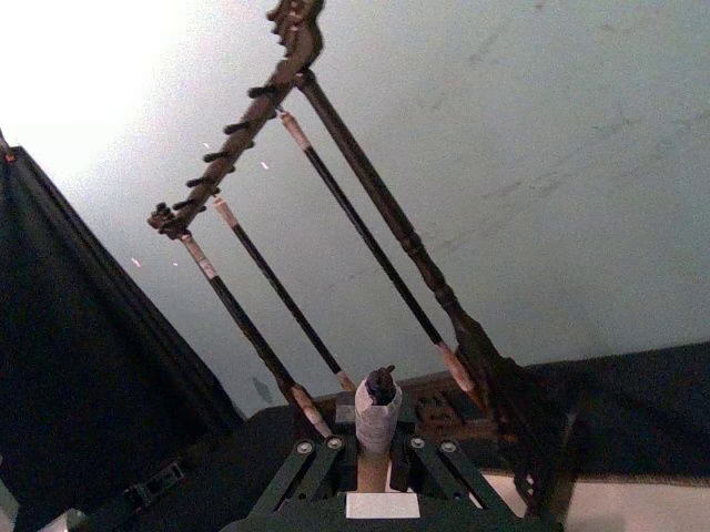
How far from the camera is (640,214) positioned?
328 mm

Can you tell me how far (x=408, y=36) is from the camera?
0.364m

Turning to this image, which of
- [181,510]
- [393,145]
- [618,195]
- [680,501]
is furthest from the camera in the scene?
[181,510]

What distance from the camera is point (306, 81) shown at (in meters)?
0.265

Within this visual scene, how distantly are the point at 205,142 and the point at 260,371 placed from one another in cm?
49.7

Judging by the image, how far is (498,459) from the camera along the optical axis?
362mm

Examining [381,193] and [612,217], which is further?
[612,217]

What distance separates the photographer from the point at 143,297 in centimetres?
108.8

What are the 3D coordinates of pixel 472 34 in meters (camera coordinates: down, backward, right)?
(-0.179, -0.335, 0.092)

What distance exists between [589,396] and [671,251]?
132 millimetres

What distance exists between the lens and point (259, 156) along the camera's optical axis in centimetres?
56.2

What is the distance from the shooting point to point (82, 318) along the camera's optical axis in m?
1.013

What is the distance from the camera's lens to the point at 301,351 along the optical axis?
0.761 meters

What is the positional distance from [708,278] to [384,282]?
1.032 ft

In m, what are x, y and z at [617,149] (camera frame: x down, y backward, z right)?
(-0.086, -0.316, 0.193)

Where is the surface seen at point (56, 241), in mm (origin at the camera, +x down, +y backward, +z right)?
(-61, -1043, -714)

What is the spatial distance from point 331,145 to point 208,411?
2.759 ft

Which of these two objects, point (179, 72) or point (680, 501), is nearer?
point (680, 501)

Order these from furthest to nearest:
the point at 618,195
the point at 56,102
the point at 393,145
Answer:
the point at 56,102
the point at 393,145
the point at 618,195

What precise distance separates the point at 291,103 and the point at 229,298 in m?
0.225

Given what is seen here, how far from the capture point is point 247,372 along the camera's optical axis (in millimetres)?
962

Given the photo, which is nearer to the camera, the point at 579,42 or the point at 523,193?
the point at 579,42

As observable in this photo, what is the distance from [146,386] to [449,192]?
0.927m
